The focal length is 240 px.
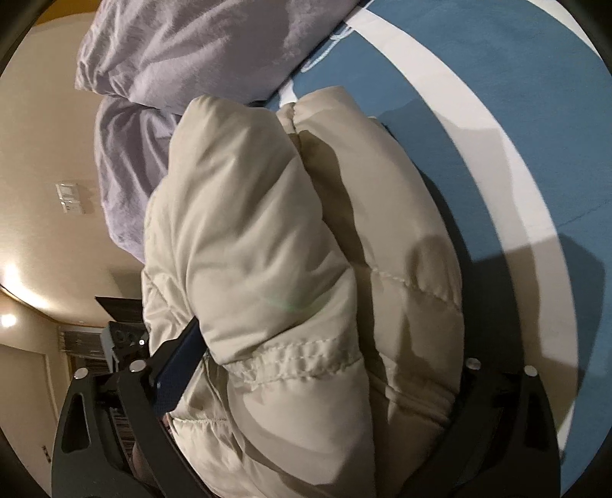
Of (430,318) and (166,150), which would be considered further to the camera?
(166,150)

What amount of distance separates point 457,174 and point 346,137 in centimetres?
5.3

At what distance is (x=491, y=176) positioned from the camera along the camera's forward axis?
0.069 meters

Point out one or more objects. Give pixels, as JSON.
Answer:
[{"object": "switch plate", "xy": [69, 197]}]

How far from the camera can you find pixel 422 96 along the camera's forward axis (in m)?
0.096

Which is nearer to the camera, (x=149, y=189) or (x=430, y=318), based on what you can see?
(x=430, y=318)

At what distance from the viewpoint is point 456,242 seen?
8.3 cm

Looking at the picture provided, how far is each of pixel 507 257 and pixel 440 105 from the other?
7.9 cm

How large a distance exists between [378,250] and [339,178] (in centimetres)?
2.7

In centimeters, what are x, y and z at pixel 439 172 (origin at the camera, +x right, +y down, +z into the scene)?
(6.0, -3.4, 9.0)

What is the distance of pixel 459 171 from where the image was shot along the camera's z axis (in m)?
0.082

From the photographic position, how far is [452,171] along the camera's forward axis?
8.5 centimetres

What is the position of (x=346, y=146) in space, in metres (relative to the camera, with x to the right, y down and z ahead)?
(0.014, -0.034, 0.073)

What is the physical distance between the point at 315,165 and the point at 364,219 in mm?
27

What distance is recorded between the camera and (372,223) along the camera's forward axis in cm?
6.9

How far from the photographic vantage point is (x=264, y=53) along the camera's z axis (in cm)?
18.9

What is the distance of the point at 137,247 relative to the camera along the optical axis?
531mm

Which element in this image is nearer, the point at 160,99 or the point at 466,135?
the point at 466,135
